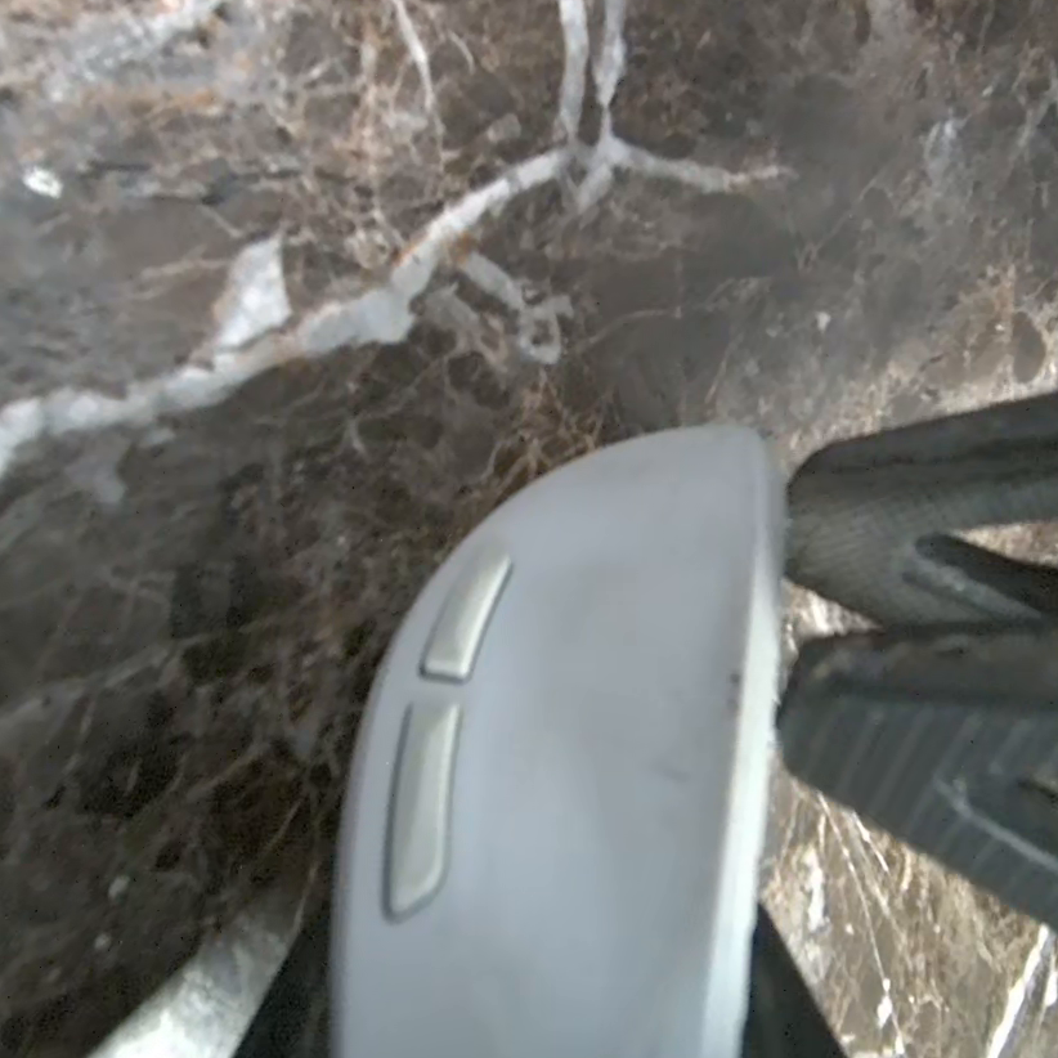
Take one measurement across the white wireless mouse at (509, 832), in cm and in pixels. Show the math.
Actual size ≈ 3.5 cm
Edges: (343, 817), (760, 856)
Size in pixels = sqrt((760 - 343)^2 + (856 - 817)^2) = 419 px
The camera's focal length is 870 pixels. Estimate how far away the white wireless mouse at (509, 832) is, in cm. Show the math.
Distance from the camera = focal length * actual size / size in pixels = 870 * 3.5 / 419 = 7.3 cm
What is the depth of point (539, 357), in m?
0.12
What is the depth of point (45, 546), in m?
0.09
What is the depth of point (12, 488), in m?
0.09
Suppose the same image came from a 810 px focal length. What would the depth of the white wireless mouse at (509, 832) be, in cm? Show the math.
Distance from the camera = focal length * actual size / size in pixels = 810 * 3.5 / 419 = 6.8 cm
